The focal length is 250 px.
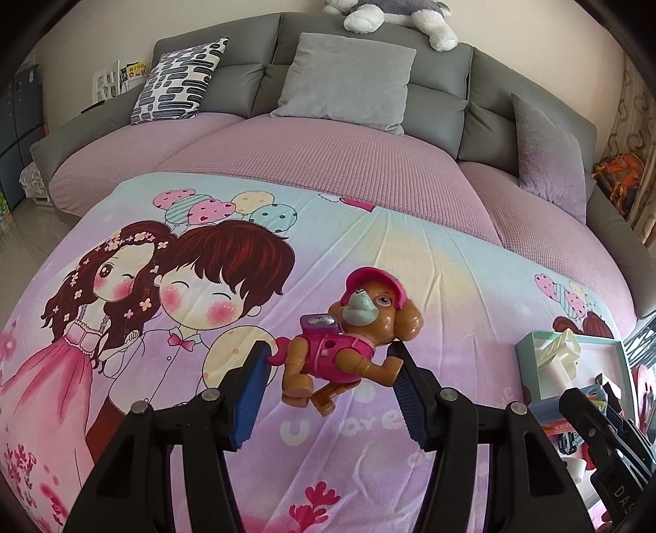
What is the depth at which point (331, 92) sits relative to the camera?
59.0 centimetres

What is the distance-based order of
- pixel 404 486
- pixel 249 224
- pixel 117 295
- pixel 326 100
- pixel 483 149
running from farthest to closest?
pixel 483 149
pixel 326 100
pixel 249 224
pixel 117 295
pixel 404 486

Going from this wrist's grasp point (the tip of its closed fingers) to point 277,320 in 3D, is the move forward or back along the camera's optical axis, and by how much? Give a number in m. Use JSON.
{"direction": "forward", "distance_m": 0.083}

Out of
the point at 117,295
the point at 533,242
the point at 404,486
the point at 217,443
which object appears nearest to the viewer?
the point at 217,443

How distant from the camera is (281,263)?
252 mm

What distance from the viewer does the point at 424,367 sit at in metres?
0.201

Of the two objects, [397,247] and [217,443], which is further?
[397,247]

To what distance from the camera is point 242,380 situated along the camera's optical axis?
0.086 metres

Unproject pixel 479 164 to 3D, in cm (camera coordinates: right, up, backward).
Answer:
(54.9, 42.3, -71.1)

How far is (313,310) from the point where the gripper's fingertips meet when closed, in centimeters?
9.4

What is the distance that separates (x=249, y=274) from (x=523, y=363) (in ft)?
0.988

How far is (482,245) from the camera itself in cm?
33.0

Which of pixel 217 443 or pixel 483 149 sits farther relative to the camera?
pixel 483 149

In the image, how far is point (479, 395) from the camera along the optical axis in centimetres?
18.5

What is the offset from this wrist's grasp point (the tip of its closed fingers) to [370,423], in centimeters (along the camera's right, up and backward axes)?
(3.3, -7.2, -3.7)

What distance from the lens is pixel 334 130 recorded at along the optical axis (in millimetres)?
574

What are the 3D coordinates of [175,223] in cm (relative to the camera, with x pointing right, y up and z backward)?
(-19.1, 7.4, -27.0)

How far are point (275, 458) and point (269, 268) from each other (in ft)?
0.567

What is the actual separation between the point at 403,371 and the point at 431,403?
25mm

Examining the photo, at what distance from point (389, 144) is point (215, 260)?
1.738ft

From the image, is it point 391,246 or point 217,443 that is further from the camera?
point 391,246

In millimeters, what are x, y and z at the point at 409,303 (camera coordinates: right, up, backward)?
(40, -10, -117)

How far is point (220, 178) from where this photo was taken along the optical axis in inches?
14.42

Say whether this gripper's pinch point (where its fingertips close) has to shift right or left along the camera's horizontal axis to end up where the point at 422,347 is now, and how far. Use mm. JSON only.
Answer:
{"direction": "right", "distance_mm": 87}

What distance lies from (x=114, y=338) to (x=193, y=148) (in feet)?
1.600

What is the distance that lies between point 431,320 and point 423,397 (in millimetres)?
171

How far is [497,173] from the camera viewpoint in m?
0.653
